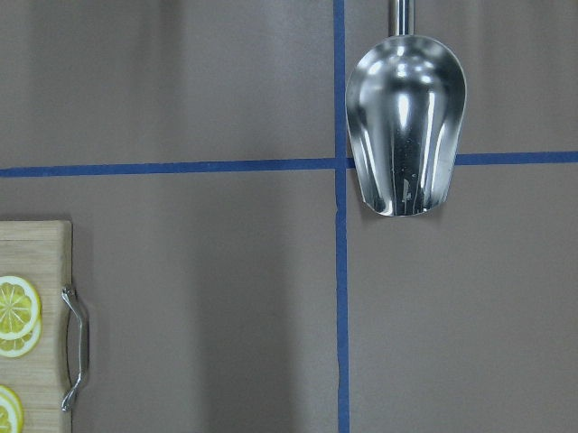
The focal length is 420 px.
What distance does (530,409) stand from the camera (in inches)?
14.16

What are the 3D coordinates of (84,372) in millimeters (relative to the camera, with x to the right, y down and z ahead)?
(-196, 150, 397)

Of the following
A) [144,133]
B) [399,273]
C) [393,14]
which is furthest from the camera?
[144,133]

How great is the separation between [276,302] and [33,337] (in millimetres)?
228

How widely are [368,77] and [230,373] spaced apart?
28.9cm

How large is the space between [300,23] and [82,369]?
384 mm

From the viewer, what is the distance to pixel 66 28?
41.4 cm

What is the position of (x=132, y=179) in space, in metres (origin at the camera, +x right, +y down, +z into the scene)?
(-0.152, -0.035, 0.402)

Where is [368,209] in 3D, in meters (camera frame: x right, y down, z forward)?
(0.071, -0.005, 0.379)

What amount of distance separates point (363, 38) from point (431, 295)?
242 millimetres

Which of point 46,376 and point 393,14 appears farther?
point 46,376

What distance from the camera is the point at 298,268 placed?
384 millimetres

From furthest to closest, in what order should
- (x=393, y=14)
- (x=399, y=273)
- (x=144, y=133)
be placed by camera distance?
(x=144, y=133) → (x=399, y=273) → (x=393, y=14)

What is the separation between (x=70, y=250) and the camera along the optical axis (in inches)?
15.85

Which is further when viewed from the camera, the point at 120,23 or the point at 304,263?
the point at 120,23

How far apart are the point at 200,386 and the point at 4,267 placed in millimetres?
217

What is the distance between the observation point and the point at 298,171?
38.7 cm

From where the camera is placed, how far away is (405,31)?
335 millimetres

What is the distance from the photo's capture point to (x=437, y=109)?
332 millimetres

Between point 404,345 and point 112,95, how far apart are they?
0.362m

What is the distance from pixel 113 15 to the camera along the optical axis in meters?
0.410

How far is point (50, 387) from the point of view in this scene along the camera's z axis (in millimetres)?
386

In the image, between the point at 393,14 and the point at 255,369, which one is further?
the point at 255,369
